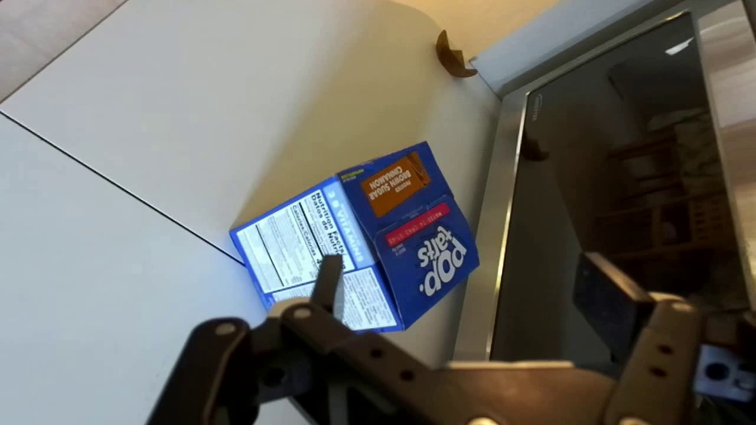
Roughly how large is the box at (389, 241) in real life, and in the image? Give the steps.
Real span ≈ 16.1 cm
Edge pixels: (264, 304), (458, 207)
Span in pixels = sqrt((458 - 264)^2 + (304 - 207)^2) = 217 px
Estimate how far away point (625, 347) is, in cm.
12.7
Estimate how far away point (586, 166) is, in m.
0.436
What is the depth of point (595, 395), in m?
0.087
